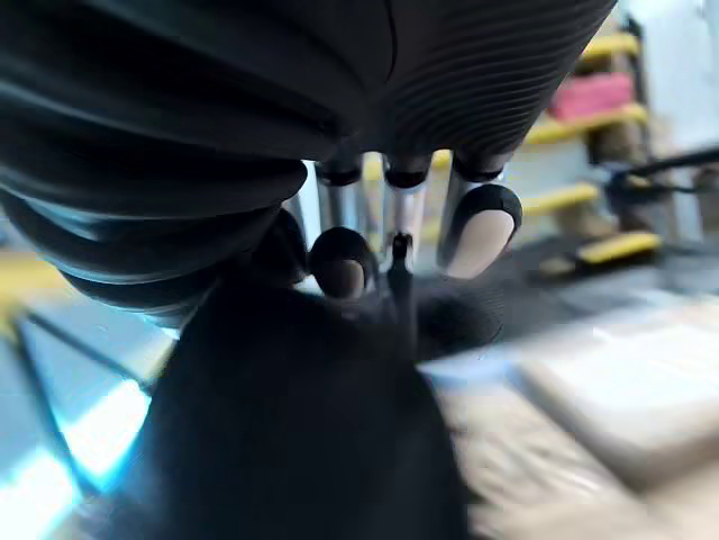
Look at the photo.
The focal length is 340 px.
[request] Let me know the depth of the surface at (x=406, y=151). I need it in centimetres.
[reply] Looks like 10.1 centimetres.
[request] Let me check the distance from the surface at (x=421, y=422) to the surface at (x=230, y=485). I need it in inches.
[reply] approx 2.1 inches
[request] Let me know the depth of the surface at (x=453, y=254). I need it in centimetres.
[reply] It's about 12.7 centimetres away.
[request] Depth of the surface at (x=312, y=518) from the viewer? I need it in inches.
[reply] 3.0 inches.
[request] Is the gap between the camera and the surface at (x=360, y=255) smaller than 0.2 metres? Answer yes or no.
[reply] Yes
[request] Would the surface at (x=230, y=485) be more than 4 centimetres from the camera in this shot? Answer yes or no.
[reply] Yes
